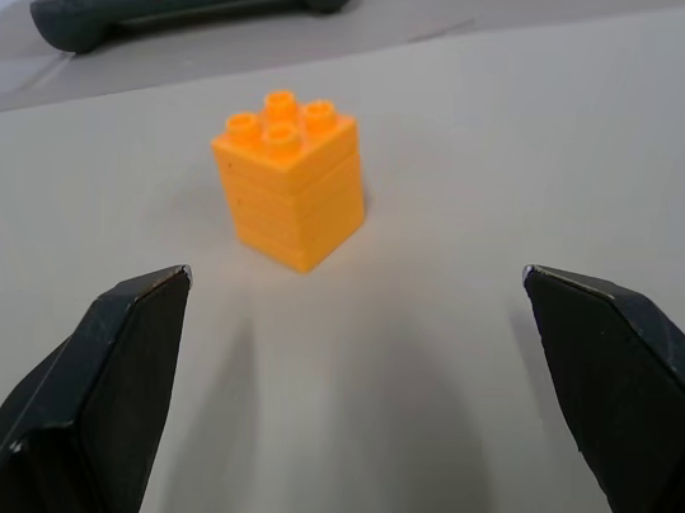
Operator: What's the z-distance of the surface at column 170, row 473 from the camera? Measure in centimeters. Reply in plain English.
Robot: The range from the camera to the surface at column 170, row 473 is 11.1 centimeters.
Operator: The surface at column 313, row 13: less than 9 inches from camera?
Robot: No
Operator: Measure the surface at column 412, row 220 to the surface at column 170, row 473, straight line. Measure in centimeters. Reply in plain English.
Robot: The distance separating the surface at column 412, row 220 and the surface at column 170, row 473 is roughly 10.5 centimeters.
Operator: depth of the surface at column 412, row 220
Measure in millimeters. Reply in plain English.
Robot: The surface at column 412, row 220 sits 169 millimeters from the camera.
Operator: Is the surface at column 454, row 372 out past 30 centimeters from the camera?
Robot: No
